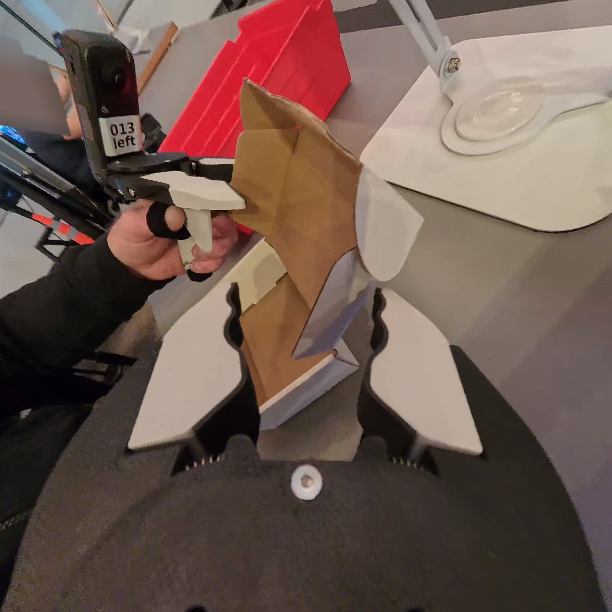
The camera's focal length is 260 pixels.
- the red bin at (281,83) distance to camera: 30.3 centimeters
- sensor-to-pixel (312,221) distance: 15.2 centimeters
- farther one between pixel (317,552) and pixel (317,358): pixel (317,358)
